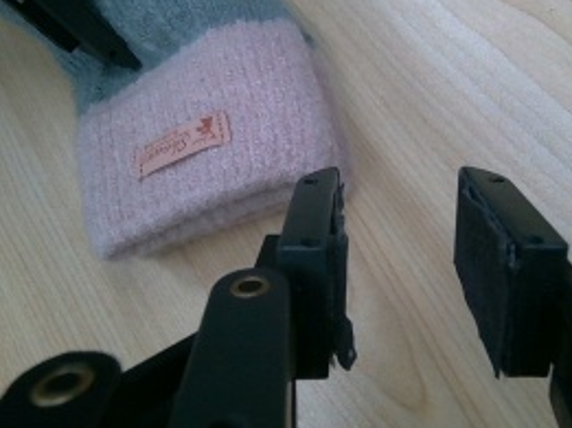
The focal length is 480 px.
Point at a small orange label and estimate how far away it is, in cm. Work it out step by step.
Pixel: (200, 134)
Endpoints: (137, 162), (226, 124)
Span in the image = √((226 - 137)² + (162 - 124)²) = 97 px
Physical span ≈ 3.1 cm
Depth = focal length × physical span / span in the image = 480 × 3.1 / 97 = 15.3 cm
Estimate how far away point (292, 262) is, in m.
0.07
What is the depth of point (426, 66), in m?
0.17
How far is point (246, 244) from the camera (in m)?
0.16
